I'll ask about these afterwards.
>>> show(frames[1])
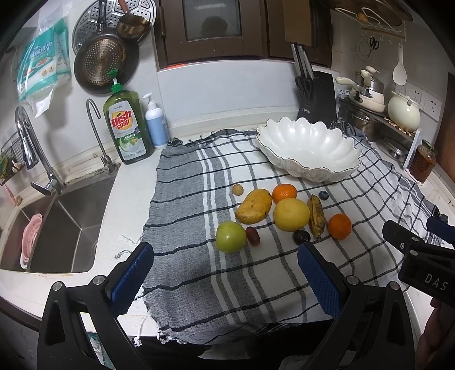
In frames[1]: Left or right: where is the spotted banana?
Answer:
right
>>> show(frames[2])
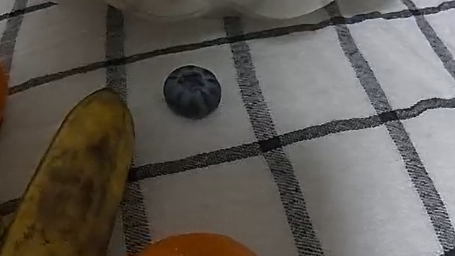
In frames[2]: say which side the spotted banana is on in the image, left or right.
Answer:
left
